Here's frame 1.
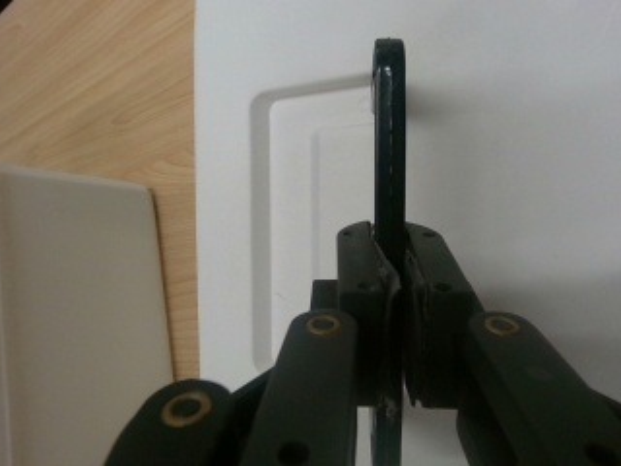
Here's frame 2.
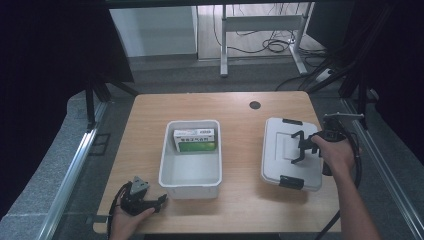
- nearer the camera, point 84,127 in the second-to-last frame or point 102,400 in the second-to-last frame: point 102,400 in the second-to-last frame
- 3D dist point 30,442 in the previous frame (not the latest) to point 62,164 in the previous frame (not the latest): 29.7 cm
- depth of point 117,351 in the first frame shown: 31.3 cm
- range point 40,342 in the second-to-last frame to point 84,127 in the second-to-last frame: 24.7 cm
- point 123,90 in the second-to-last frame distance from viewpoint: 39.9 cm
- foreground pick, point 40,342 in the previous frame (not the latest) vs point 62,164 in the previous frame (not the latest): point 40,342 in the previous frame (not the latest)
